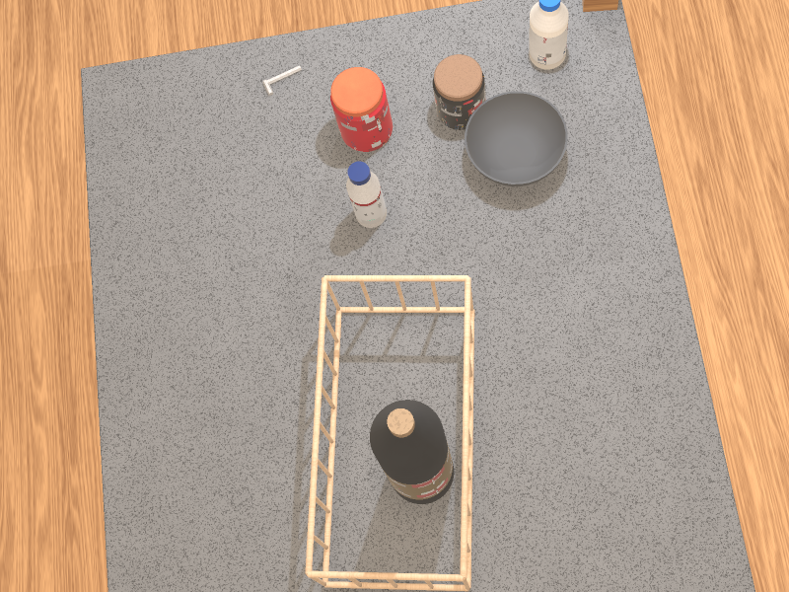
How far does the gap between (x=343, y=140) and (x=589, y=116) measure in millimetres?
366

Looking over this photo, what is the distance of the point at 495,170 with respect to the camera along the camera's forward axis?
1.762 m

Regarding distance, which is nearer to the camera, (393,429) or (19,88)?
(393,429)

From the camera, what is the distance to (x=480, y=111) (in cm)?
174.8

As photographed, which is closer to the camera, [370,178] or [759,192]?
[370,178]

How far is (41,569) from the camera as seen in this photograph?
8.451 ft

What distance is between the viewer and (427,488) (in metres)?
1.523

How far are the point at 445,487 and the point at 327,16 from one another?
1.659m

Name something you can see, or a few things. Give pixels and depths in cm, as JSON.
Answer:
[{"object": "bowl", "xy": [516, 138], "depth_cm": 177.8}]

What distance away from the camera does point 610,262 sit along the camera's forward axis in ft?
5.599

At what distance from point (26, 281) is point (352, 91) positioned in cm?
138.4

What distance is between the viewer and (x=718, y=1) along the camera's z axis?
2.851 metres

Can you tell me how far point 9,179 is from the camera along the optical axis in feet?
9.468

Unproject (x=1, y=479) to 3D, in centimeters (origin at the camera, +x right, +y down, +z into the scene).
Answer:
(-86.4, 40.2, 264.9)

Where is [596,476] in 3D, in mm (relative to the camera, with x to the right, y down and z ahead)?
(270, 241, 1613)

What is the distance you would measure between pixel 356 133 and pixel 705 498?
699 millimetres

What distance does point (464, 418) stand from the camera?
1.510 m

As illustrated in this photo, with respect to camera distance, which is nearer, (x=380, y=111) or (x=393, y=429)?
(x=393, y=429)
